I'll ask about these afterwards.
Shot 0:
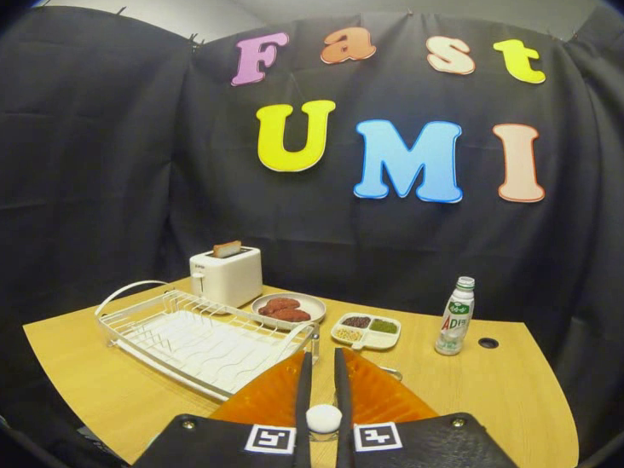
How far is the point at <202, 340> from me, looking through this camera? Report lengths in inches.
20.7 inches
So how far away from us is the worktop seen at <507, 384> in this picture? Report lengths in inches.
13.8 inches
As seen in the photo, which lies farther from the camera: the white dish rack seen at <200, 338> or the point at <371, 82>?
The point at <371, 82>
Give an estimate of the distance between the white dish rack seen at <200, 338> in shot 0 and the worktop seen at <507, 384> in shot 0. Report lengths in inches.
25.1 inches
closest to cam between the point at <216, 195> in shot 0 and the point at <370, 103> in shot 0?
The point at <370, 103> in shot 0
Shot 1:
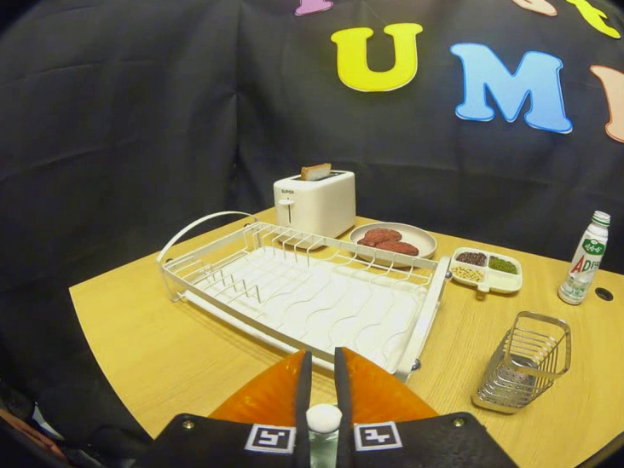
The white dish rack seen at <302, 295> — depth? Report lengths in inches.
17.1 inches
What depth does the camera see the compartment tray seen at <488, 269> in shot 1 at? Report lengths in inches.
18.4 inches
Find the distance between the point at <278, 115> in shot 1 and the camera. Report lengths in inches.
35.6 inches
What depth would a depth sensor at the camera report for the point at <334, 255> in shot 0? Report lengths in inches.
36.0 inches
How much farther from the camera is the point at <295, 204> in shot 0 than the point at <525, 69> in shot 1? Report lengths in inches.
19.4 inches
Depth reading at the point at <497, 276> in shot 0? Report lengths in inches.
28.6 inches
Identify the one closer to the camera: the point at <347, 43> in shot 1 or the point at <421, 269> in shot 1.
The point at <421, 269> in shot 1
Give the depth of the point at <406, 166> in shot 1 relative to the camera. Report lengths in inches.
30.0 inches
